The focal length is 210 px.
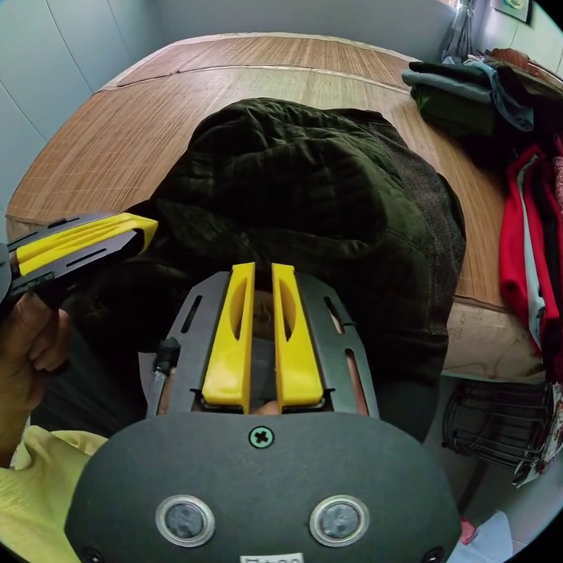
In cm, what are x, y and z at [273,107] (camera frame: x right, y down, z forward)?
(-0.8, -30.2, 29.5)

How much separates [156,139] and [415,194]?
0.51 meters

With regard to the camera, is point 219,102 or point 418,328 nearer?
point 418,328

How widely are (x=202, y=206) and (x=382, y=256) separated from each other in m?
0.21

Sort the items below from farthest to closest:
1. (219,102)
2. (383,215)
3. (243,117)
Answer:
1. (219,102)
2. (243,117)
3. (383,215)

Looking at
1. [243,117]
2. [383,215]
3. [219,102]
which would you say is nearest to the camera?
[383,215]

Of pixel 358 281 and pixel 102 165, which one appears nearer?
pixel 358 281

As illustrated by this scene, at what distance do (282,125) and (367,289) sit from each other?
0.995 ft

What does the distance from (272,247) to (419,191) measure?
0.26m

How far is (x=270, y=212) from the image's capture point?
233 mm

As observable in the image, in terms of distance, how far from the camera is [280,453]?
4.2cm

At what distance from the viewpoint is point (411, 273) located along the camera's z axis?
0.19 meters

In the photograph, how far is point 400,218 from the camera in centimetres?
18.9

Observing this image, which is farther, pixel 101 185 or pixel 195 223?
pixel 101 185

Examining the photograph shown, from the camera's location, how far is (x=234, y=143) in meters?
0.27

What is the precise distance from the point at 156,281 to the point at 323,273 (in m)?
0.18

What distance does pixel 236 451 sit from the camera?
4.2 cm

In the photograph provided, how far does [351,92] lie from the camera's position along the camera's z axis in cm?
41.5

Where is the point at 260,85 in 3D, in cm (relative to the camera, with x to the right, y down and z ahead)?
(-4.4, -51.7, 41.4)

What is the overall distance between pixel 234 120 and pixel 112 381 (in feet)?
1.38

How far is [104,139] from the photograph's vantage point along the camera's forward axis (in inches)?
14.36

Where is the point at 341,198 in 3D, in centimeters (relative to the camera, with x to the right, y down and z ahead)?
(6.3, -8.6, 20.7)

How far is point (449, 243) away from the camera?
0.24 m
